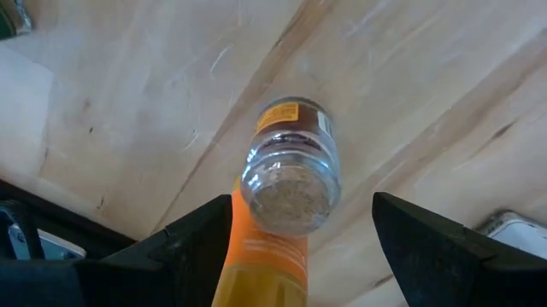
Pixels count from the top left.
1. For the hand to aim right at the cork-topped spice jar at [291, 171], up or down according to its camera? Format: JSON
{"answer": "up"}
